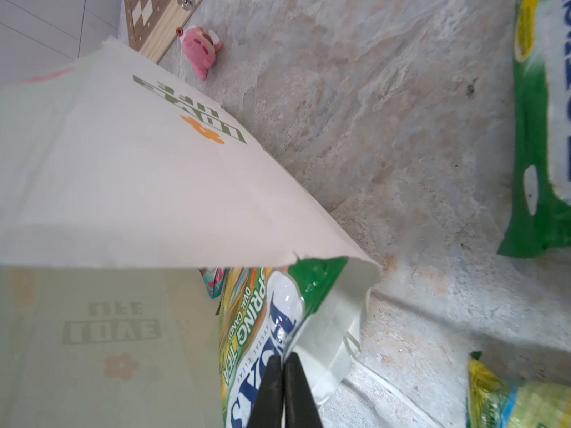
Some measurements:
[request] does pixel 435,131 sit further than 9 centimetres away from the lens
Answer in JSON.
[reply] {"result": true}
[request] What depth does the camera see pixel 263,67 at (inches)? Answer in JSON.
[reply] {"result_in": 10.2}
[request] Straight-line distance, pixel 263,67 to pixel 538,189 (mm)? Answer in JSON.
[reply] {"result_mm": 241}
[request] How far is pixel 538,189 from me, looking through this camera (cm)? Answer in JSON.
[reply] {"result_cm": 11.5}
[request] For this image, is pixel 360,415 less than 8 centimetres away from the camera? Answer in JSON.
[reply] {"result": false}
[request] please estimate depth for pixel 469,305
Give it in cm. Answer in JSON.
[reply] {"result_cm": 14.3}
